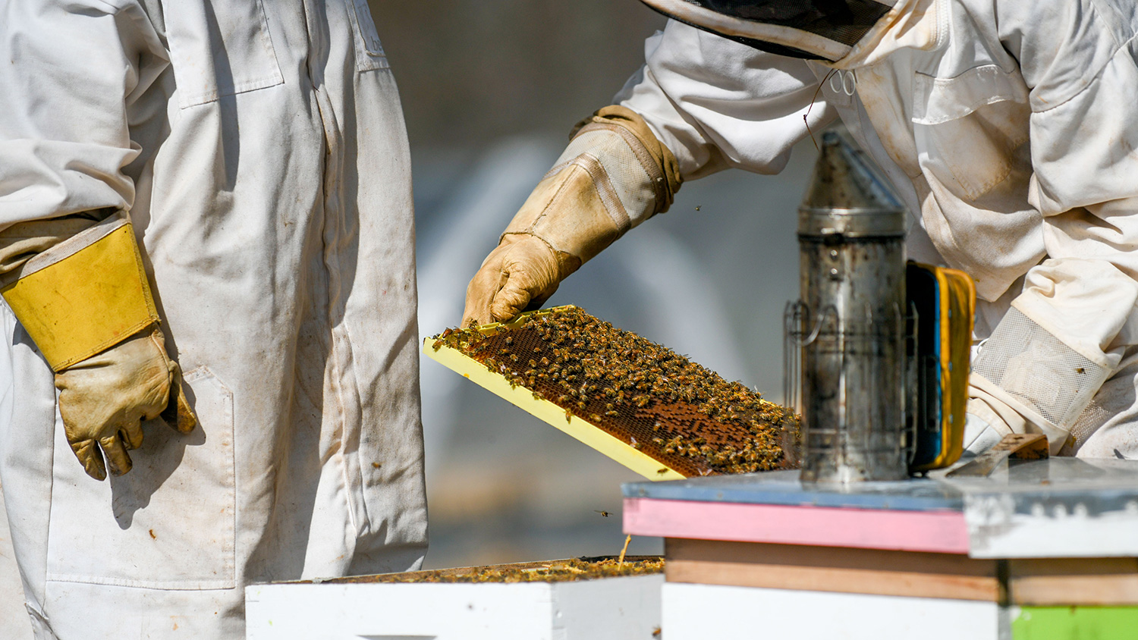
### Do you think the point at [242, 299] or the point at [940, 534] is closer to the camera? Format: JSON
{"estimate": "point at [940, 534]"}

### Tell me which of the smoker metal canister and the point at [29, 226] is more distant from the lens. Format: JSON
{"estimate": "point at [29, 226]"}

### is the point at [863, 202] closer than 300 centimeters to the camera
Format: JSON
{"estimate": true}

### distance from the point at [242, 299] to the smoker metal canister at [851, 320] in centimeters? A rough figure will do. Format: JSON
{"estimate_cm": 70}

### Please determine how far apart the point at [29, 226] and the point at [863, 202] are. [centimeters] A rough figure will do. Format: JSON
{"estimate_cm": 80}

